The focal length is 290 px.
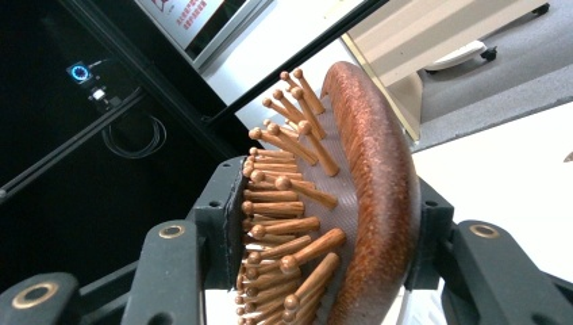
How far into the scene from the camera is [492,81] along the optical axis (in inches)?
52.69

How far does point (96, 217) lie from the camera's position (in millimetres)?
1186

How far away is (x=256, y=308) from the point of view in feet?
0.273

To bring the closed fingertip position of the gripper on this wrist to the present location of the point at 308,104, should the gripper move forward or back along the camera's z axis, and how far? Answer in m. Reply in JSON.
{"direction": "back", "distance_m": 0.019}

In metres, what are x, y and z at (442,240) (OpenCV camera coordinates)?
(0.041, 0.020, 0.076)

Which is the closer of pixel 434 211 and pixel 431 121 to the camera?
pixel 434 211

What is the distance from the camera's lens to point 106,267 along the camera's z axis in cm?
116.3

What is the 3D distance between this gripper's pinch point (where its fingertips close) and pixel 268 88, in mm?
1088

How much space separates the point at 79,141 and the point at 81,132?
44mm

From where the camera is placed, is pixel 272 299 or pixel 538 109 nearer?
pixel 272 299

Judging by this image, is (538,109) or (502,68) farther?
(502,68)

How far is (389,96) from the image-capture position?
1.332 meters

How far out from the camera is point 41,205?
106.6 cm

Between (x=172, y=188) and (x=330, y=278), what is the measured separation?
4.763ft

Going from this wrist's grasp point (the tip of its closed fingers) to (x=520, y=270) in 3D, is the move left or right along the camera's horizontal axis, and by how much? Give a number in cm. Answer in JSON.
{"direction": "right", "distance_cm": 3.9}

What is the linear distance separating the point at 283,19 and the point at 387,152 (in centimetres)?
131.0

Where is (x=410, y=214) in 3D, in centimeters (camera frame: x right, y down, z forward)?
(2.7, 1.1, 6.4)

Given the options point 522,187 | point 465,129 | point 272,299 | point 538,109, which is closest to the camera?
point 272,299

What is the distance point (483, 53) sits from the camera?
58.47 inches

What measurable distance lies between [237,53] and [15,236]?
1122 millimetres

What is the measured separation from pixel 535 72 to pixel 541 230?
54.98 inches

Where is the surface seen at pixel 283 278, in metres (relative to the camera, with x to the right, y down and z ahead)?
(-0.001, 0.033, 0.083)

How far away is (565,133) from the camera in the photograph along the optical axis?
0.251 meters

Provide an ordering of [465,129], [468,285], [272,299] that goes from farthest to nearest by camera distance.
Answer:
[465,129]
[272,299]
[468,285]

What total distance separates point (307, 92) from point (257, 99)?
1.531 m

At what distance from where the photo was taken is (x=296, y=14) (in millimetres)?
1200

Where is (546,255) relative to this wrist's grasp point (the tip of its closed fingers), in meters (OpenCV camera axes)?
(0.149, 0.050, 0.064)
